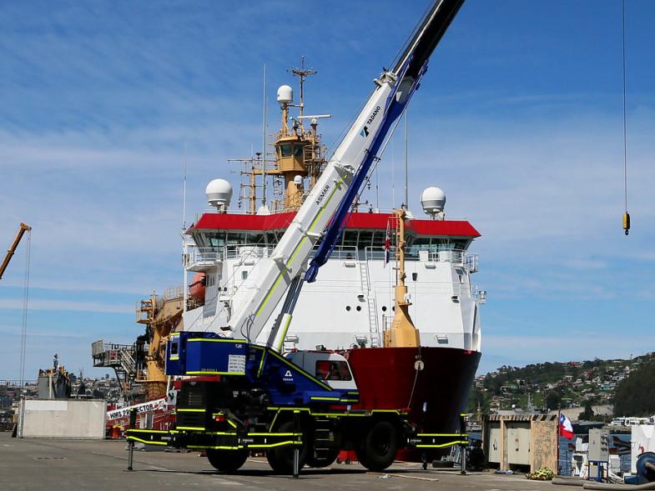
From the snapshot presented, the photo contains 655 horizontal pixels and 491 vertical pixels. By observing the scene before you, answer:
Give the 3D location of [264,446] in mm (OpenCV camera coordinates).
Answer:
(-1446, 4648, 21495)

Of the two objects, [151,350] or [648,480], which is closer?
[648,480]

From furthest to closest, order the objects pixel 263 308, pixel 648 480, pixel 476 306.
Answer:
pixel 476 306 → pixel 263 308 → pixel 648 480

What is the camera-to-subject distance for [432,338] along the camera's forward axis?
3363 centimetres

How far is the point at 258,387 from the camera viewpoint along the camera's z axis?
22.4 metres

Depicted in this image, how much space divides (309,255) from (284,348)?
835cm

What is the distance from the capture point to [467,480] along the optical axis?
2187 cm

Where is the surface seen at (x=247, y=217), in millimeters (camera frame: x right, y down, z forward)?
(-3164, -1087, 36846)

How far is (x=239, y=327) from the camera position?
23095 mm

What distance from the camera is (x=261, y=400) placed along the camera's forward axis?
22038 mm

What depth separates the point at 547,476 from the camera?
2249 centimetres

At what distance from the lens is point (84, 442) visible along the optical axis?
160ft

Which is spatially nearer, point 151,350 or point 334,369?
point 334,369

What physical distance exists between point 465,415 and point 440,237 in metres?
10.7

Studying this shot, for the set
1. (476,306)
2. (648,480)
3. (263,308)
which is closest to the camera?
(648,480)

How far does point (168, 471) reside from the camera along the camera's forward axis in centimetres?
2291

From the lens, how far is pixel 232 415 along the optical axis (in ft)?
70.6

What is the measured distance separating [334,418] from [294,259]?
4262 millimetres

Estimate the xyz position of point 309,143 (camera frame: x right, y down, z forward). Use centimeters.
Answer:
(-84, -487, 4466)

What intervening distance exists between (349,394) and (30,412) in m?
36.1

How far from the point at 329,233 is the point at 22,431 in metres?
35.7

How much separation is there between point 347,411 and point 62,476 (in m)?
7.05

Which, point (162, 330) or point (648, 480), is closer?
point (648, 480)
